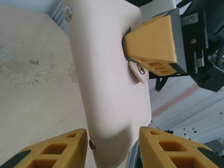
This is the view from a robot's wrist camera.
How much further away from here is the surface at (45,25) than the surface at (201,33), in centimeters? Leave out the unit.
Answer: 48.9
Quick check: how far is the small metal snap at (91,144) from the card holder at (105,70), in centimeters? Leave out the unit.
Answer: 4.7
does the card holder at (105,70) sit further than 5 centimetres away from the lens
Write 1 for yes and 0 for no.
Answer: 1
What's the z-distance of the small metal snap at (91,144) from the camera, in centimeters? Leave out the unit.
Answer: 8.5
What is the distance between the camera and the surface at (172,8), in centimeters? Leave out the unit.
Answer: 15.6
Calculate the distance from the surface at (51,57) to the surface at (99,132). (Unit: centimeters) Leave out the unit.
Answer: 48.7
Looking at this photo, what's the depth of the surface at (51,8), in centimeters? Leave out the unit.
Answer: 75.9
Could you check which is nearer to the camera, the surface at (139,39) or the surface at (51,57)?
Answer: surface at (139,39)
